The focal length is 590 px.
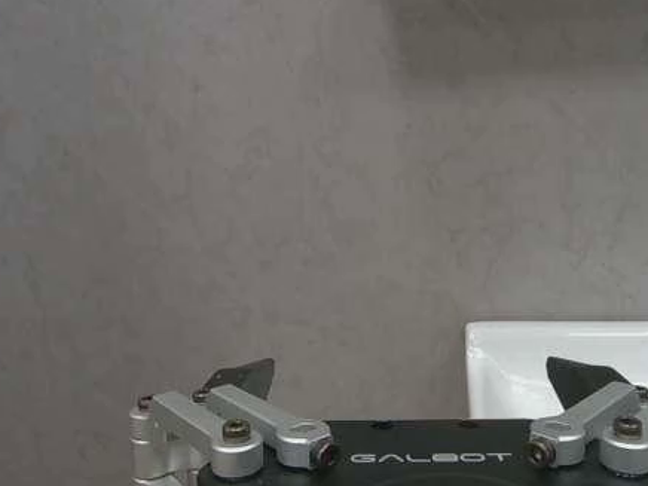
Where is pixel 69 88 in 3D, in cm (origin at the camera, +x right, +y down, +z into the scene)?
(-25.0, -15.3, 59.9)

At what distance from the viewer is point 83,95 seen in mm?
598

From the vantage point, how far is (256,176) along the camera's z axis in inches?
23.14

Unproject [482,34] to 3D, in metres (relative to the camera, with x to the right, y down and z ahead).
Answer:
(0.140, -0.184, 0.502)

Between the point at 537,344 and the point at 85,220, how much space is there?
48.1 cm

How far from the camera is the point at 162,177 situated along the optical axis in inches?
23.96

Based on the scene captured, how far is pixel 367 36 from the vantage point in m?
0.524

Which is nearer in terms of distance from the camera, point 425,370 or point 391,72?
point 391,72

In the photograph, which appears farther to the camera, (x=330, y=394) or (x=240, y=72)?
(x=330, y=394)

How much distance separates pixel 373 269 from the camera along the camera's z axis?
593mm

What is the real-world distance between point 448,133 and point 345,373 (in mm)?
281

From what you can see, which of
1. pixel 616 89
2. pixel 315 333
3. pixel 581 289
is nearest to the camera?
pixel 616 89

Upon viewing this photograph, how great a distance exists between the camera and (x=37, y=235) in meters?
0.659

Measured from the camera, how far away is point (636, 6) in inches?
18.45

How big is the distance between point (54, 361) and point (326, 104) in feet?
1.444

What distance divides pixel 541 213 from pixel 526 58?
14.4 centimetres

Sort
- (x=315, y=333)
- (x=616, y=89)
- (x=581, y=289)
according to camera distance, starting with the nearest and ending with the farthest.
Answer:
1. (x=616, y=89)
2. (x=581, y=289)
3. (x=315, y=333)

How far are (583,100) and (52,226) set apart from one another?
1.810ft

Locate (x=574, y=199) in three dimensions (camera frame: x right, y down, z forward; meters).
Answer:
(0.236, -0.041, 0.530)

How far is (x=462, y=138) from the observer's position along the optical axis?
0.534 metres

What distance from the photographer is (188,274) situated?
0.638 metres

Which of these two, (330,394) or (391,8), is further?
(330,394)

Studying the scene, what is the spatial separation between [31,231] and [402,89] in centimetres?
42.4
